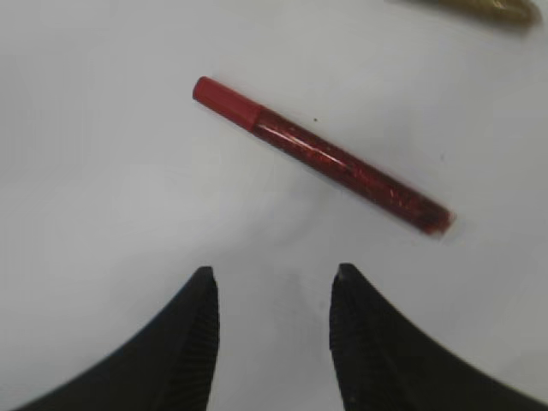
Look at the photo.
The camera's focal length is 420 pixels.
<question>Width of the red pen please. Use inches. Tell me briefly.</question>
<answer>Looks like 0.5 inches.</answer>
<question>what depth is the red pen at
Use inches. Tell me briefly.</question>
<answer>Looks like 7.4 inches.</answer>
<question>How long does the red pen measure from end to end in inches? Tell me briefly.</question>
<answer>5.3 inches or so.</answer>
